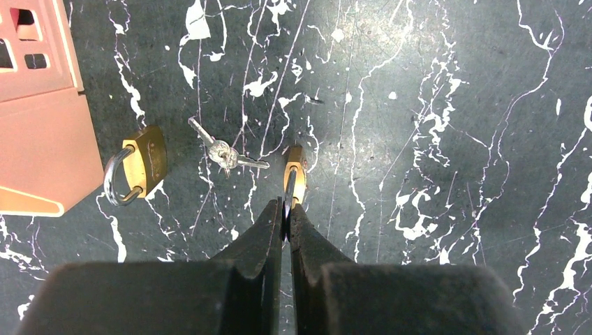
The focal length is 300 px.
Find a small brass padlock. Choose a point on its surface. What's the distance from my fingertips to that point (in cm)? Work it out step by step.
Where the fingertips would meet: pixel (285, 206), depth ≈ 14.9 cm
Small brass padlock: pixel (144, 164), depth ≈ 17.3 cm
Forward = object depth - fingertip depth = 17.3 - 14.9 = 2.4 cm
Right of the fingertips ≈ -8.2 cm
Down from the fingertips ≈ -2.1 cm
Total distance = √(forward² + right² + down²) = √(2.4² + (-8.2)² + (-2.1)²) = 8.8 cm
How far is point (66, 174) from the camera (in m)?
0.173
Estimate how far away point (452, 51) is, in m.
0.172
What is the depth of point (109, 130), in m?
0.196
